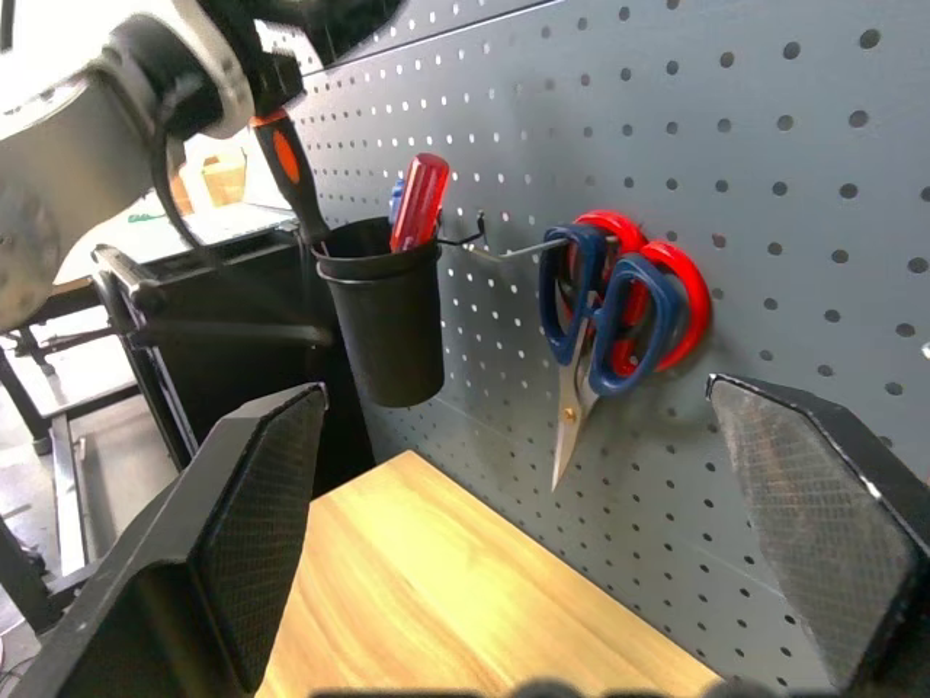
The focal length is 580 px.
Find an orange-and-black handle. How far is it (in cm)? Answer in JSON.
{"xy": [276, 131], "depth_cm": 30.1}
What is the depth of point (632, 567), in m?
0.393
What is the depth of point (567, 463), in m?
0.393
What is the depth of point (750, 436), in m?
0.093
